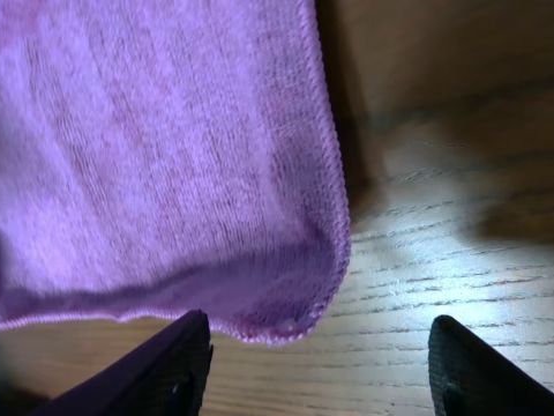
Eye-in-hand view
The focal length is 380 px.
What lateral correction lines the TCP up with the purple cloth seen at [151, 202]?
Just about 7.1 centimetres left.
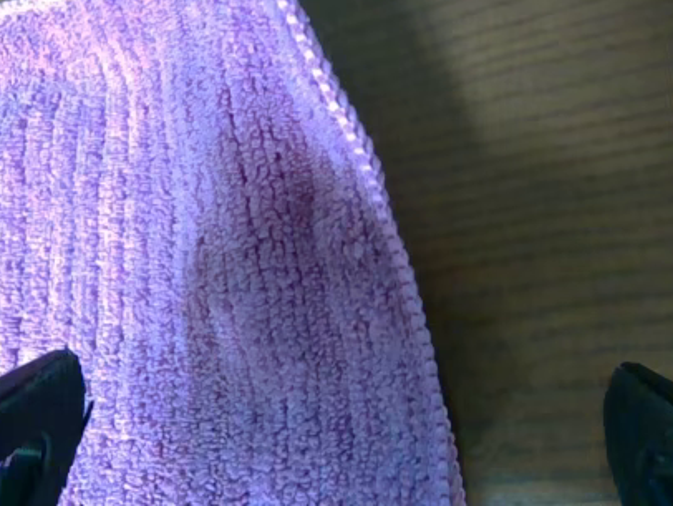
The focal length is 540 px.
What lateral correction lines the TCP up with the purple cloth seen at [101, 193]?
Just about 6.1 centimetres left.
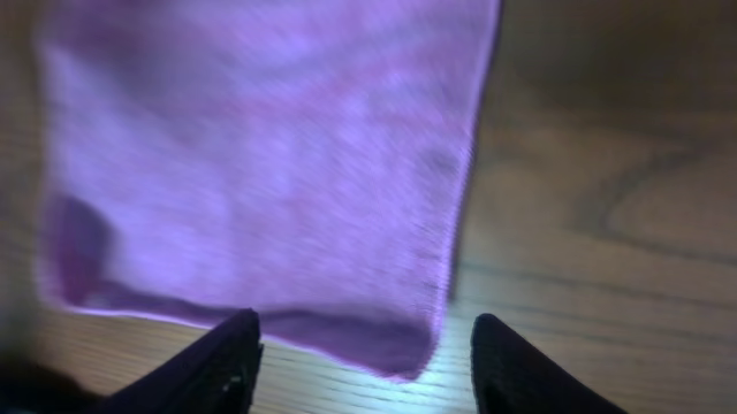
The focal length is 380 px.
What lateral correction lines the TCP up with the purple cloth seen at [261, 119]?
Just about 6.3 centimetres left.
